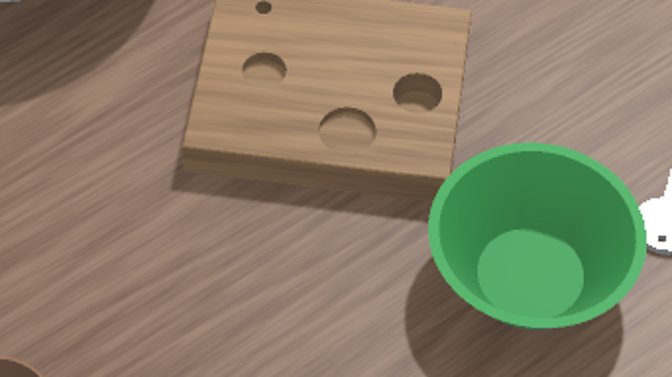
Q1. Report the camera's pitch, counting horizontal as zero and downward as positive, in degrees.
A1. 56

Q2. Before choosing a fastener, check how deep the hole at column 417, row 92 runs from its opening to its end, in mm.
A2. 12

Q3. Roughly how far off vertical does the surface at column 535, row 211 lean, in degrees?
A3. 29

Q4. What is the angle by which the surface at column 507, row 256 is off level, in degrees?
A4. 0

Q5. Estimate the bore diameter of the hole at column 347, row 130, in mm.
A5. 22

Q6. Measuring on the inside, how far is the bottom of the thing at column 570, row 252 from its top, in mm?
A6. 29

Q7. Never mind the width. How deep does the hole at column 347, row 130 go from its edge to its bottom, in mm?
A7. 4

